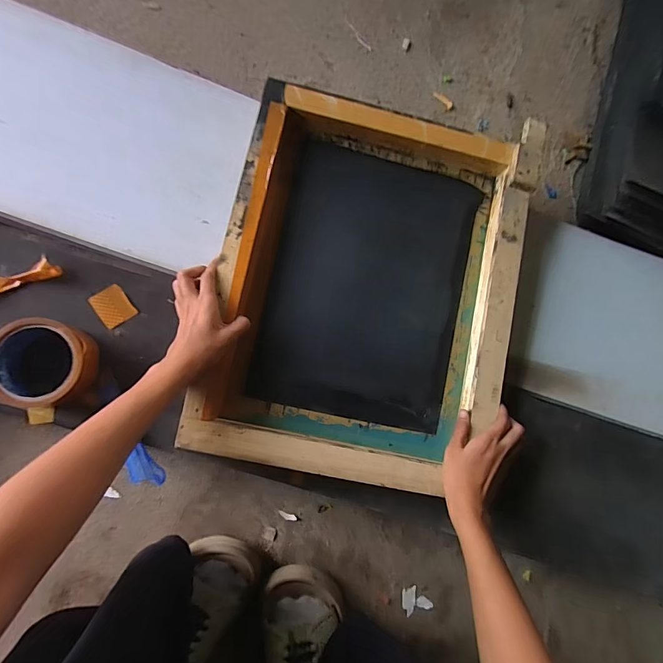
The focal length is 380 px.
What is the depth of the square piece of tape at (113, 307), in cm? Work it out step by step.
Edge pixels: (101, 290), (125, 322)
Physical size ≈ 4.9 cm
Apparent size = √((125 - 101)² + (322 - 290)²) = 40 px
Depth = focal length · physical size / apparent size = 380 · 4.9 / 40 = 46.6 cm
